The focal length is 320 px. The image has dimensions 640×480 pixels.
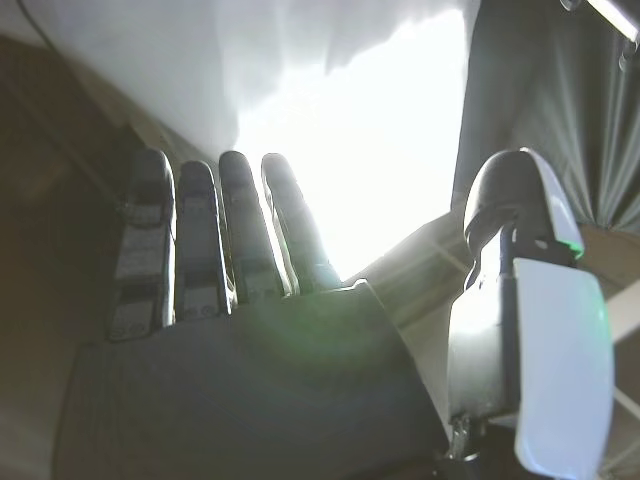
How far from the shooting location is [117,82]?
0.432m

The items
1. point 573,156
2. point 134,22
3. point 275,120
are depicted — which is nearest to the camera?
point 134,22

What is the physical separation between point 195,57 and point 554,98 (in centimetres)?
95.9

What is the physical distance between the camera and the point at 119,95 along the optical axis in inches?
17.41

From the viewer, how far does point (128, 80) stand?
17.16 inches

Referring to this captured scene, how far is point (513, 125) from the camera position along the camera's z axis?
3.248ft

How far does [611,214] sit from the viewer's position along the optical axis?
884 mm

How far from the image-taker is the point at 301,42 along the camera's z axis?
0.524 metres

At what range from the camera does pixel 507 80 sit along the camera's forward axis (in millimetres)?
877

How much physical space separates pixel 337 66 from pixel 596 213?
89.4 cm

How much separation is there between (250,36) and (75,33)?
0.763 feet

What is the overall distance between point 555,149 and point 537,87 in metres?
0.194

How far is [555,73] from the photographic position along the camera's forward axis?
0.834 metres

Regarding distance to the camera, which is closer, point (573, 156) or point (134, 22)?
point (134, 22)

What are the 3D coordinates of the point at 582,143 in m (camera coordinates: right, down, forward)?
(0.749, -0.327, 0.875)

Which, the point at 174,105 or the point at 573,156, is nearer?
the point at 174,105

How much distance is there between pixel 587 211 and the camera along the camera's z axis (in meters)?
0.939

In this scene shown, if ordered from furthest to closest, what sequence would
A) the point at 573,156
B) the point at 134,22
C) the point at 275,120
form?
the point at 573,156
the point at 275,120
the point at 134,22

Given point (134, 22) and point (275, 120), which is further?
point (275, 120)

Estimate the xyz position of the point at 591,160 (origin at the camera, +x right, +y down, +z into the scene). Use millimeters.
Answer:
(777, -279, 877)

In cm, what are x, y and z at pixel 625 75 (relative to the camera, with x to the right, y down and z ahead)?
(75.3, -45.1, 73.3)

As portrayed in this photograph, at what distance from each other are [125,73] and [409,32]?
52.4cm

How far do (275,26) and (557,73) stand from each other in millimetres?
812
